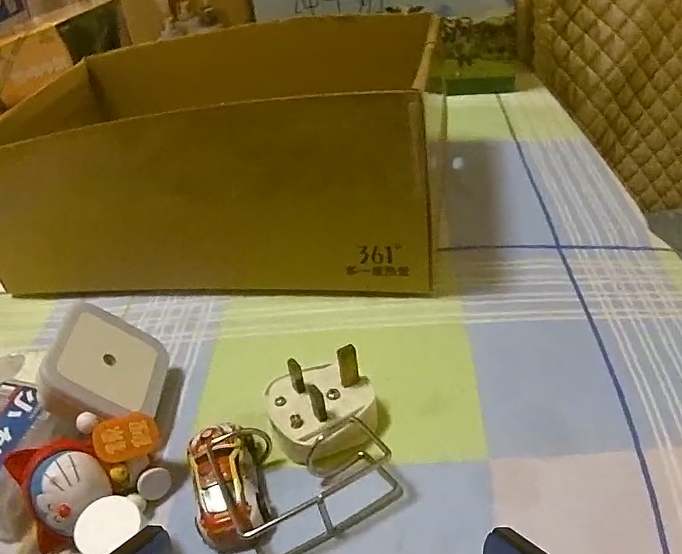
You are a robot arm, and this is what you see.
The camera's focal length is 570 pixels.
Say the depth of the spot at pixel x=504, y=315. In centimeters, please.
32.8 centimeters or so.
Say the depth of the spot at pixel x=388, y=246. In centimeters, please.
33.1 centimeters or so.
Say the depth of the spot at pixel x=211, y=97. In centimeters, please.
51.2 centimeters or so.
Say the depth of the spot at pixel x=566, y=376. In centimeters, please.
28.4 centimeters or so.
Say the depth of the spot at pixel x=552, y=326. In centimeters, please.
31.6 centimeters or so.
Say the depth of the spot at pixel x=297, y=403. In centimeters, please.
26.4 centimeters or so.
